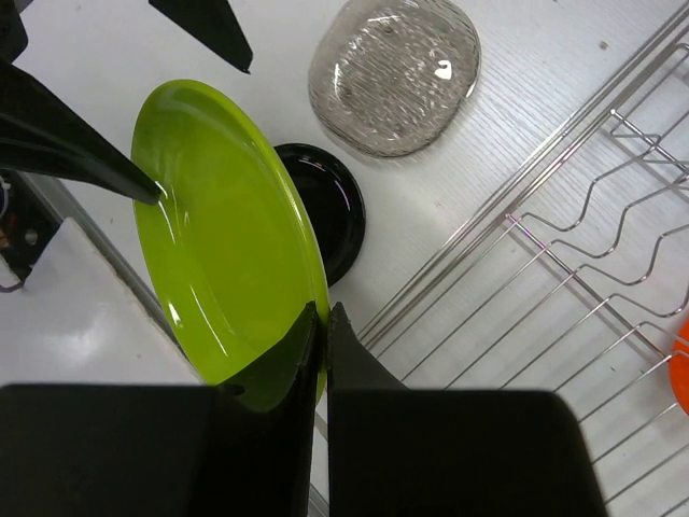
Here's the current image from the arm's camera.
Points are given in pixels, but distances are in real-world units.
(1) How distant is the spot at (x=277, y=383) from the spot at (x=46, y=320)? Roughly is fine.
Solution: 24 in
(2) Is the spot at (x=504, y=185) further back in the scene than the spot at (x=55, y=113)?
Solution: Yes
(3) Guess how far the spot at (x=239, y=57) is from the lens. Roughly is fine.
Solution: 9 in
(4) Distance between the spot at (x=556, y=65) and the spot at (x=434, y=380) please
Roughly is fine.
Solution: 12 in
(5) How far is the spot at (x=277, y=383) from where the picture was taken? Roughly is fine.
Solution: 3 in
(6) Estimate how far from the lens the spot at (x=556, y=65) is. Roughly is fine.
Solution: 14 in
